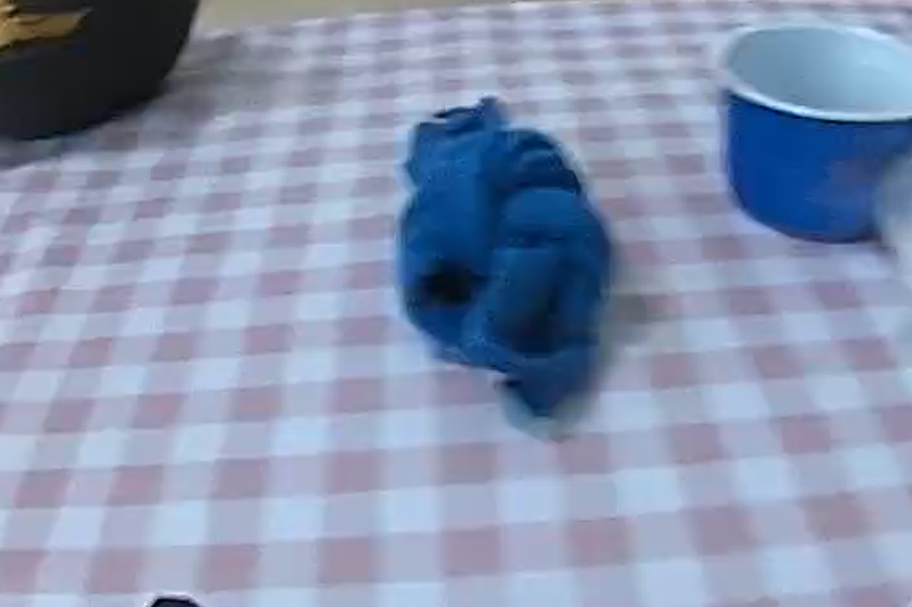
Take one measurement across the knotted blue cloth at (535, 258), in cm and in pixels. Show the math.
Real size ≈ 6.1 cm
Endpoints: (400, 246), (610, 266)
Size in pixels = sqrt((610 - 400)^2 + (266 - 246)^2) = 211 px
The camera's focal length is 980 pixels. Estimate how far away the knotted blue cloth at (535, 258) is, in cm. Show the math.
Depth = focal length * real size / size in pixels = 980 * 6.1 / 211 = 28.3 cm
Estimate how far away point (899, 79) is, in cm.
33.0
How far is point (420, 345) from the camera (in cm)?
28.1
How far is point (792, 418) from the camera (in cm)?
25.3
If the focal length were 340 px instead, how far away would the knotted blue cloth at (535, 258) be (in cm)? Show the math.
Depth = focal length * real size / size in pixels = 340 * 6.1 / 211 = 9.8 cm
